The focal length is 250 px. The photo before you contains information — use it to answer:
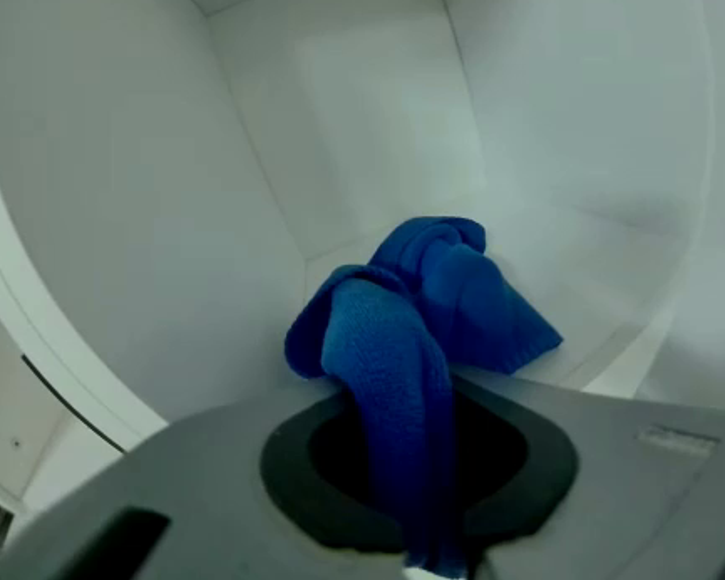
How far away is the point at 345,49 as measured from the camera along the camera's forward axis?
0.189m

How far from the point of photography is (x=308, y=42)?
0.181 metres

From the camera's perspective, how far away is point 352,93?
0.704 ft

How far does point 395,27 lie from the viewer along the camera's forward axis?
179 millimetres

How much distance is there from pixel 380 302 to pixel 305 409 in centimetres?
4.6

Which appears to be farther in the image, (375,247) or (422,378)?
(375,247)

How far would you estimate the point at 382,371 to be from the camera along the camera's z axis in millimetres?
85

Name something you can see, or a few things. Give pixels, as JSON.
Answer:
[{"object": "shelf board", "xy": [647, 302]}, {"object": "cloth", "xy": [421, 319]}]

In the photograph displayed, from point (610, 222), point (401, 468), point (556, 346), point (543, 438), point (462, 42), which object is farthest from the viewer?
point (462, 42)

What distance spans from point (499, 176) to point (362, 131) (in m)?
0.174

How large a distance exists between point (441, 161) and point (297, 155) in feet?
0.547

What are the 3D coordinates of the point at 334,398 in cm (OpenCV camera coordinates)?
(-1.0, 3.6, 8.4)

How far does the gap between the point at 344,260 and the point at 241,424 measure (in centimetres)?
21.6

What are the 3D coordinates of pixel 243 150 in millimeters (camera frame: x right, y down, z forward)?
(-118, -128, 212)

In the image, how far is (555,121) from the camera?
0.150 m

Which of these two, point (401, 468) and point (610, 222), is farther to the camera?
point (610, 222)

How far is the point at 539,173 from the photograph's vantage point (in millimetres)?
198

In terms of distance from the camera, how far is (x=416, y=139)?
0.817 feet
